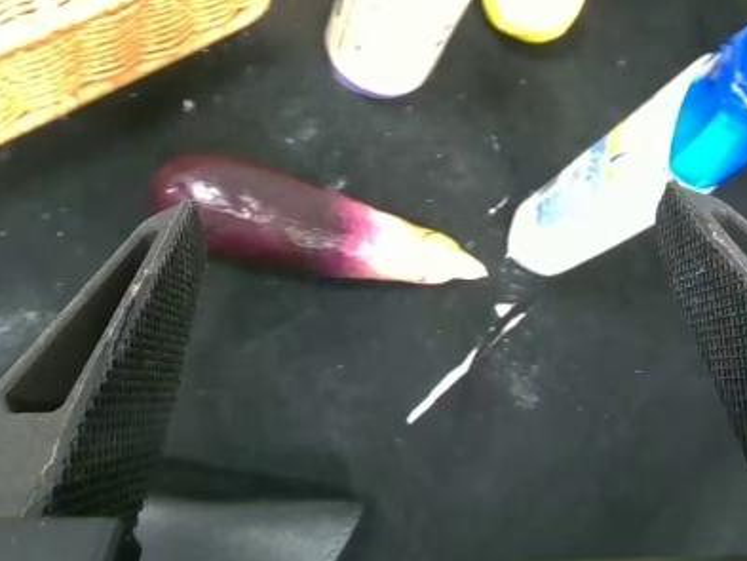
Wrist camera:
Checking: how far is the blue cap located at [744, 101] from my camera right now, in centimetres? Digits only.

20.8

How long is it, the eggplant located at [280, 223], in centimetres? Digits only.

15.5

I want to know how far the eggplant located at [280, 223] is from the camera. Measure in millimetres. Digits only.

281

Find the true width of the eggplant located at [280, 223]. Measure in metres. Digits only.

0.040

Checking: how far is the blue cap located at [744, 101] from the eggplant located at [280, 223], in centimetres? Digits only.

18.9

